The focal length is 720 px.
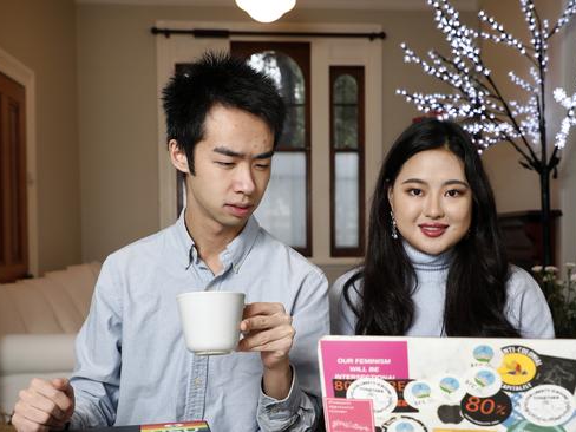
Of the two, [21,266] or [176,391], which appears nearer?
[176,391]

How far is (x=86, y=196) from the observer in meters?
6.03

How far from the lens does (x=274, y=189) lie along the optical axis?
6.13 m

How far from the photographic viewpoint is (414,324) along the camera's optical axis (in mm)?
1575

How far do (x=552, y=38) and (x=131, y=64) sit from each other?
137 inches

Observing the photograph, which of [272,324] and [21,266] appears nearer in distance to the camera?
[272,324]

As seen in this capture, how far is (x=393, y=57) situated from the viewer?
244 inches

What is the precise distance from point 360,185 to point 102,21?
256 cm

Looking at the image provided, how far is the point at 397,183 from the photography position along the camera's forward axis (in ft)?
5.07

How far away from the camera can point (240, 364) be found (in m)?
1.38

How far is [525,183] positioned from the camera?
4.60 m

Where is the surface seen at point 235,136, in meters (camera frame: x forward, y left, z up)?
(1.31, 0.09, 0.14)

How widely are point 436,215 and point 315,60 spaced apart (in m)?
4.82

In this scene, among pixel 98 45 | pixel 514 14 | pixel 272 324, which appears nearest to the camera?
pixel 272 324

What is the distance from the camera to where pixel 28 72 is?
176 inches

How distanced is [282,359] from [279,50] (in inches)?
207

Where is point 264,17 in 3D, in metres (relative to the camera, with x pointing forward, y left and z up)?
(3.96, 0.13, 1.10)

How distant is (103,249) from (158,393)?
4.87 metres

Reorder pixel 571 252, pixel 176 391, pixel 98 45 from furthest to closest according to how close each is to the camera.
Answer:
pixel 98 45, pixel 571 252, pixel 176 391

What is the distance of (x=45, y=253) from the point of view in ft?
15.8

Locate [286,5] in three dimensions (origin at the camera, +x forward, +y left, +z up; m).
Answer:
(3.92, 0.01, 1.15)

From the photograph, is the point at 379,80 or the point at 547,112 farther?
the point at 379,80

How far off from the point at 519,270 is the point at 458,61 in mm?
1798
